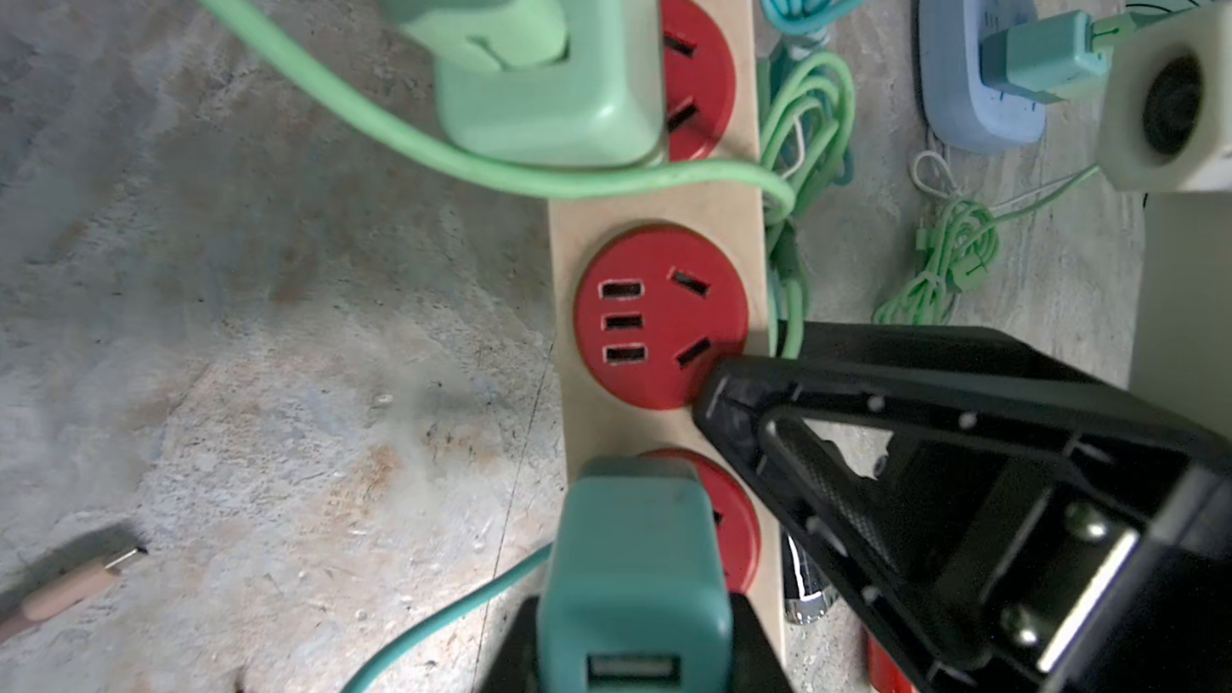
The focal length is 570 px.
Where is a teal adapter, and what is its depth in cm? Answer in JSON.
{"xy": [635, 616], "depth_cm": 7.5}
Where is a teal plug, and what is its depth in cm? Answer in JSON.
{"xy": [1043, 60], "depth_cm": 29.5}
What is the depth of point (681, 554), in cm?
8.3
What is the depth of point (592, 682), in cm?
7.6
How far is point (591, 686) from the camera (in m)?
0.07
